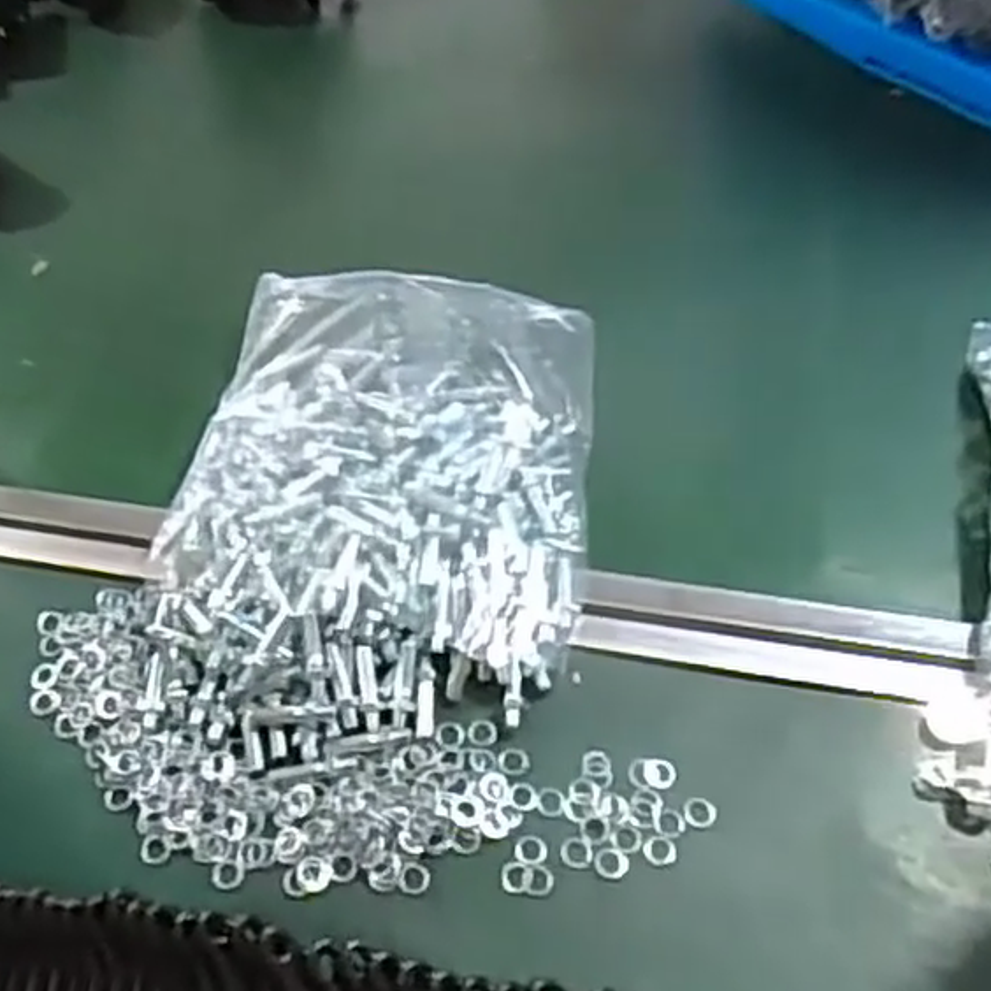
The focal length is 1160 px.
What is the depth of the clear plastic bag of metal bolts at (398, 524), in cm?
54.2
